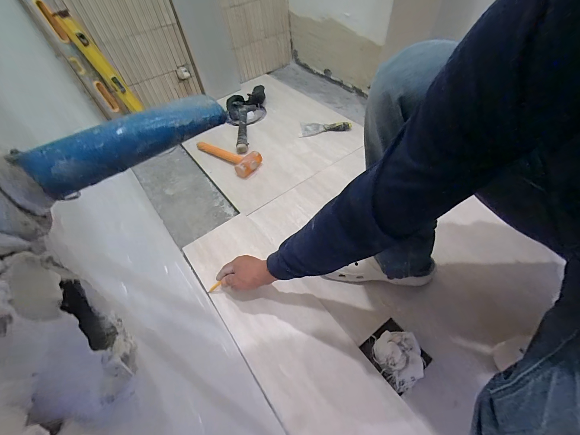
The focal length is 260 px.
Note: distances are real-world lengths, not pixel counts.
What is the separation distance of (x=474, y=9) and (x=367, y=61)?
0.457 meters

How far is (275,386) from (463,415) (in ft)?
1.119

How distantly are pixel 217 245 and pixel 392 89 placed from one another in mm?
574

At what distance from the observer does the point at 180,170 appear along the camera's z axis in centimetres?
94.3

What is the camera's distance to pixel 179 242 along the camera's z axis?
2.555 feet

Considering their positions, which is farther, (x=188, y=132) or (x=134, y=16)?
(x=134, y=16)

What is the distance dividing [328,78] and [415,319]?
4.056ft

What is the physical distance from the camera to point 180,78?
1.115 metres

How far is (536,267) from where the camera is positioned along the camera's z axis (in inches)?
23.46

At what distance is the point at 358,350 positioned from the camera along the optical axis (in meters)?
0.530

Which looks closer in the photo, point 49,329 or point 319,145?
point 49,329

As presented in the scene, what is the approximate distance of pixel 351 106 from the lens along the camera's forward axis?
3.874ft

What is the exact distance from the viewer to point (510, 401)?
22.8 cm

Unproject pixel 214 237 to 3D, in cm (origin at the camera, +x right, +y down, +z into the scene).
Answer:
(-21.8, 5.6, 74.1)

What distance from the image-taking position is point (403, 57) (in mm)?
298

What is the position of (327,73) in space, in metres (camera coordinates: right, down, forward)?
(0.196, -0.751, 1.342)

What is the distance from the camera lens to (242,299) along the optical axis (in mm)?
612

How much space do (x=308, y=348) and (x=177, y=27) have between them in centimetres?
125.1

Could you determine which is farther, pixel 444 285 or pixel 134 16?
pixel 134 16

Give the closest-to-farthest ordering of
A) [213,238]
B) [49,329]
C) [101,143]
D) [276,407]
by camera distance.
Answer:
[49,329], [101,143], [276,407], [213,238]

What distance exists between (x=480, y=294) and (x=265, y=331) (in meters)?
0.489

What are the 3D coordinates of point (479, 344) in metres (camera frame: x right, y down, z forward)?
(0.382, 0.257, 0.521)

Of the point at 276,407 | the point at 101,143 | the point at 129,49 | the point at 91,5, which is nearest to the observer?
the point at 101,143
